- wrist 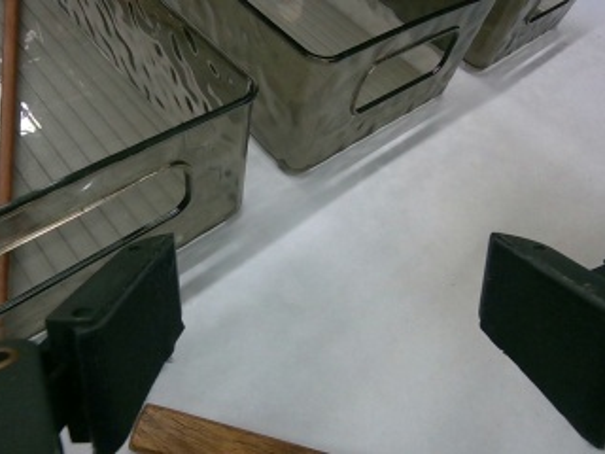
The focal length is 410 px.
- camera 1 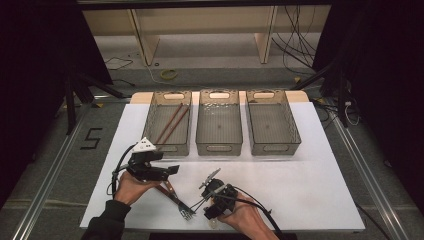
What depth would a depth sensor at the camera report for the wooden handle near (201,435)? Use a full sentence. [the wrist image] Along the camera's viewing axis, the wooden handle near (201,435) is 14.7 cm out.
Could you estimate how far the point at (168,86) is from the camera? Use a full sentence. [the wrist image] The point at (168,86) is at a depth of 21.0 cm.
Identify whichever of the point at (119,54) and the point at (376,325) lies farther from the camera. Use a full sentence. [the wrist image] Of the pair the point at (119,54) and the point at (376,325), the one farther out is the point at (119,54).
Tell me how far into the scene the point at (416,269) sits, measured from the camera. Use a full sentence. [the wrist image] The point at (416,269) is at a depth of 21.3 cm.
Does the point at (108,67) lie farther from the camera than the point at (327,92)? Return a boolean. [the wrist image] True
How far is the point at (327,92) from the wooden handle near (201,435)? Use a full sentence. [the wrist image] A straight line from the point at (327,92) to the wooden handle near (201,435) would be 15.1 cm long.
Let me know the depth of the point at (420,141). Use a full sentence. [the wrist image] The camera sees the point at (420,141) at a depth of 26.7 cm.
